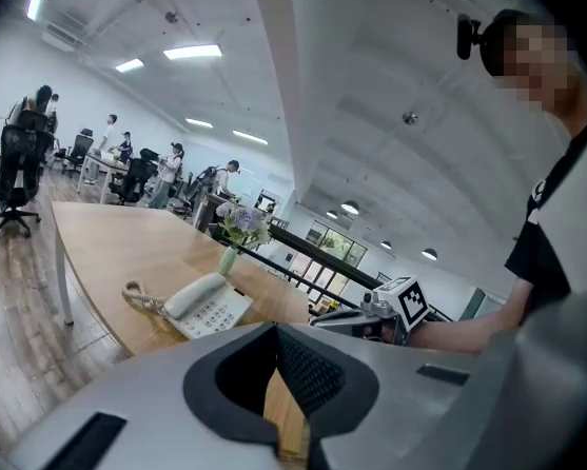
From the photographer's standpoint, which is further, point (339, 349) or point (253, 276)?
point (253, 276)

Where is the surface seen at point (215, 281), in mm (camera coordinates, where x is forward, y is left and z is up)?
(411, 223, -134)

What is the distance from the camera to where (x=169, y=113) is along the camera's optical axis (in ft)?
11.616

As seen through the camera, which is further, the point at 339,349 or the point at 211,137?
the point at 211,137

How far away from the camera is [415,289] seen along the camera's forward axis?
222 mm

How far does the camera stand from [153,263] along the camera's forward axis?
1.385ft

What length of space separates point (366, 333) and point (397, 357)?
20.4 cm

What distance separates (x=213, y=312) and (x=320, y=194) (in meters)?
6.093

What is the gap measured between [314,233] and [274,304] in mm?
5700

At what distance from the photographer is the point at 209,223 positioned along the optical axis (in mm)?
1067

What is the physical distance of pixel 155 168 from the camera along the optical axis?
6.202 feet

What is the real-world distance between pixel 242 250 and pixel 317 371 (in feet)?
3.419

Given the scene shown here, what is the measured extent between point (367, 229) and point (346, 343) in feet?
23.077

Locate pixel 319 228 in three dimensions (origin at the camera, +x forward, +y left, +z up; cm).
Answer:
(627.4, -103.8, 27.3)

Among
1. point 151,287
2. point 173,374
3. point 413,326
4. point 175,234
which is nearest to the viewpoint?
point 173,374

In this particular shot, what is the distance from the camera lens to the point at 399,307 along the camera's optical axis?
21.2cm

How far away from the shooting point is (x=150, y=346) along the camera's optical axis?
197mm

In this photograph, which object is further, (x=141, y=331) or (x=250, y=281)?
(x=250, y=281)

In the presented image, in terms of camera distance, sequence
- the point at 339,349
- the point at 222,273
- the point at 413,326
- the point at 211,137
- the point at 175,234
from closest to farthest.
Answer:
the point at 339,349 → the point at 413,326 → the point at 222,273 → the point at 175,234 → the point at 211,137

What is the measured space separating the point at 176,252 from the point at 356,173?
15.788 ft

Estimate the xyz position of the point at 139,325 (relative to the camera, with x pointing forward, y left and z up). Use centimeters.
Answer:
(21.9, 32.8, -19.2)

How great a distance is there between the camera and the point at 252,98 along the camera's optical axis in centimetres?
327.4

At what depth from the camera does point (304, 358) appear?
69 millimetres
